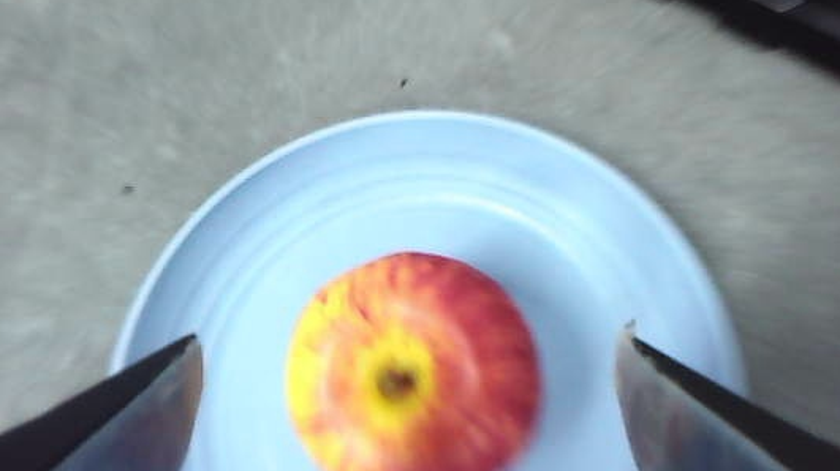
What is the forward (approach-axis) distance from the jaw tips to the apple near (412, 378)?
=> 33 mm.
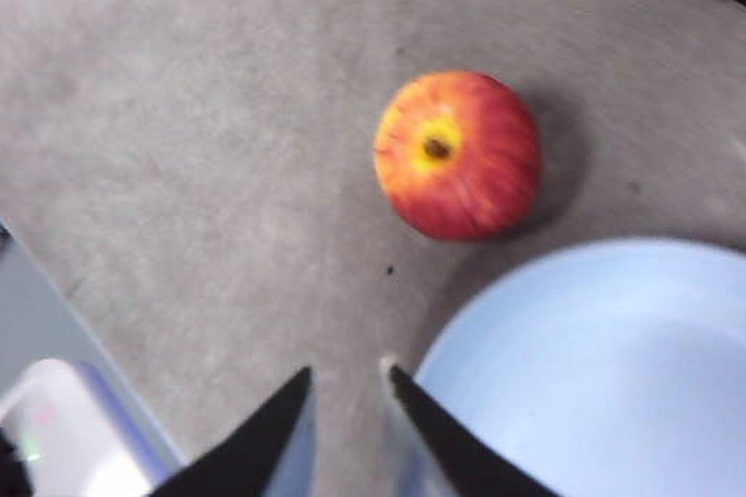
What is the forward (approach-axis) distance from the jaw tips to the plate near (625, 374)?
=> 120 mm.
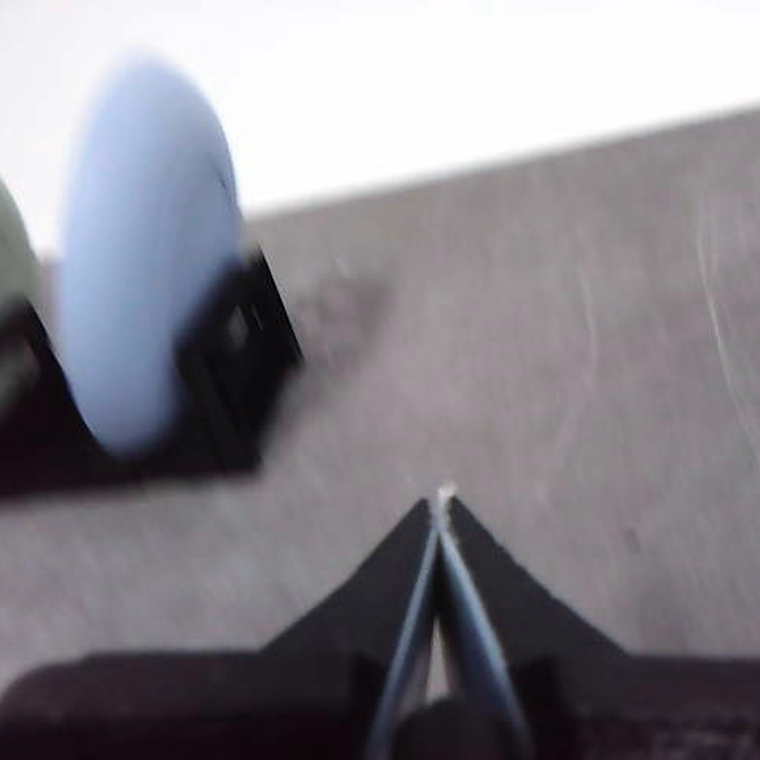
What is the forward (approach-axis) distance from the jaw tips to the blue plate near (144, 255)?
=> 199 mm.
